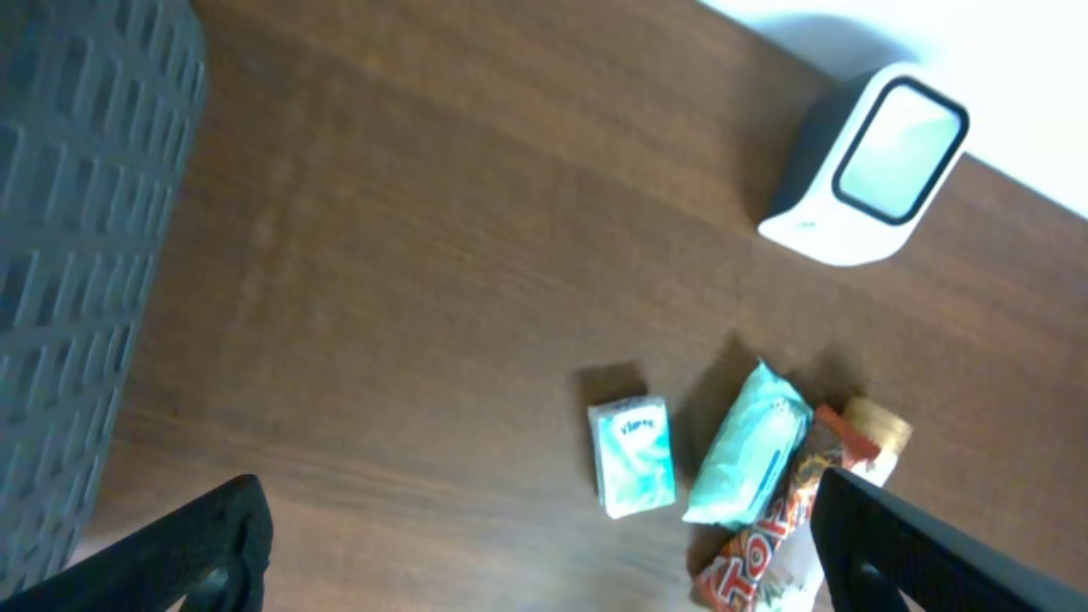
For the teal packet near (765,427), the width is 5.2 centimeters.
